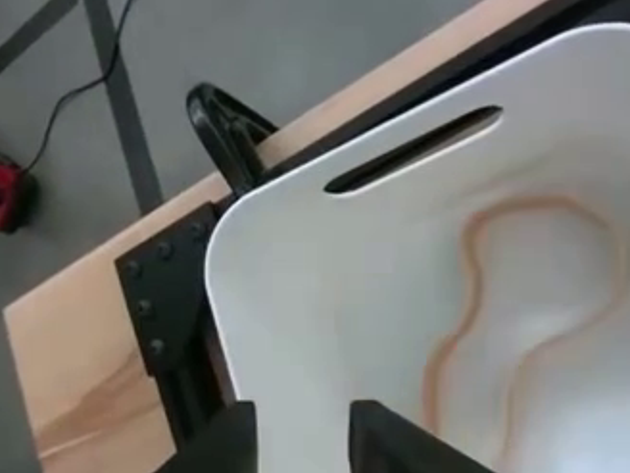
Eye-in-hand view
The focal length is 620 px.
<question>Where is the white basket located at 358,254 relative to my fingertips, in my own frame (cm)?</question>
<answer>2.7 cm right, then 0.3 cm up, then 11.1 cm forward</answer>
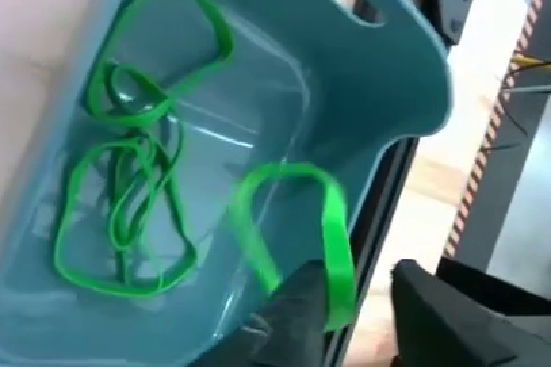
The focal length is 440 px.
<question>Where is the teal basket located at 96,304 relative to my fingertips, in my own frame (cm)?</question>
<answer>11.0 cm left, then 5.1 cm down, then 6.9 cm forward</answer>
